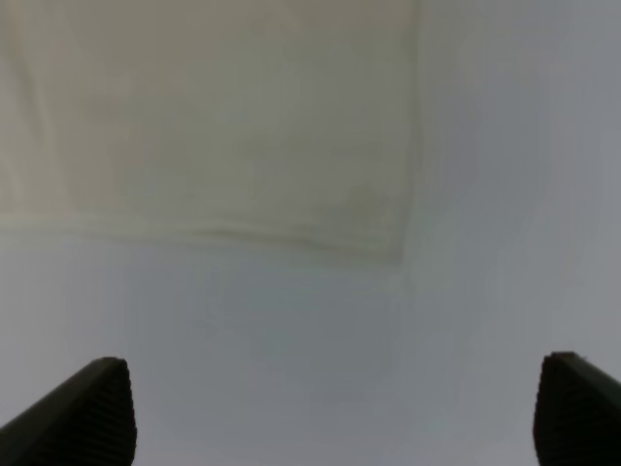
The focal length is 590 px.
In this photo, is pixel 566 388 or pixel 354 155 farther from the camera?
pixel 354 155

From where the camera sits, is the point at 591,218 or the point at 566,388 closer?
the point at 566,388

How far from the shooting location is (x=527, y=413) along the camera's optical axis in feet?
0.640

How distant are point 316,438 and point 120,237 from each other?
9.7 cm

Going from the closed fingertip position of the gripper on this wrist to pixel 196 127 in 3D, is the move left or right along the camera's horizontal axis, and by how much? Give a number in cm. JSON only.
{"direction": "left", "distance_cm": 3.9}

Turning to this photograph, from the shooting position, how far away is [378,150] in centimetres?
17.1

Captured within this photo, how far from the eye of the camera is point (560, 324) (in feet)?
0.593

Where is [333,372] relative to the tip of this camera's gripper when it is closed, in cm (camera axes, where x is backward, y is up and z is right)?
(-7.5, -1.5, 0.3)

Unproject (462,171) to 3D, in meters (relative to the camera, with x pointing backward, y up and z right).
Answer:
(-0.170, 0.019, 0.042)

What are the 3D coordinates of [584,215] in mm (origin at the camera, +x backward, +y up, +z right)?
(-169, 6, 76)

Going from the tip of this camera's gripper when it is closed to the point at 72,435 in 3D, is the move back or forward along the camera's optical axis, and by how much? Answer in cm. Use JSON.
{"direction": "back", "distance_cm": 2.5}

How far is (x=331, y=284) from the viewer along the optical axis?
188mm

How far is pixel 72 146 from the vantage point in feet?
0.615

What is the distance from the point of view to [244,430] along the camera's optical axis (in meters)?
0.212

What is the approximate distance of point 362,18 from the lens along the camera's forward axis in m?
0.160

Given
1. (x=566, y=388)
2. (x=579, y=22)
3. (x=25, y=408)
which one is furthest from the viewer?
(x=25, y=408)

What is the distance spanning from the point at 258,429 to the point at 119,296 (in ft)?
0.222

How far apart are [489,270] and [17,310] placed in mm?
164

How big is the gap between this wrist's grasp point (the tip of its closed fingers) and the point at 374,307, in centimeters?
6.7

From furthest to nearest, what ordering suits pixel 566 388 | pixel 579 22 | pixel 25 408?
1. pixel 25 408
2. pixel 579 22
3. pixel 566 388

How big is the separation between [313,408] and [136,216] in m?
0.089

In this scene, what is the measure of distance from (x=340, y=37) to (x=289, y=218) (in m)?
0.055

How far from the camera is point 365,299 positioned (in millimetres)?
188

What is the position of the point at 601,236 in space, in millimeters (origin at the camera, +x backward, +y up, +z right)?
(-169, 0, 81)

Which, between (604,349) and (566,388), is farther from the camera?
(604,349)

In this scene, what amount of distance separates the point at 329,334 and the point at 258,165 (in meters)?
0.060

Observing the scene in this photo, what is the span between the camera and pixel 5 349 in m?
0.220
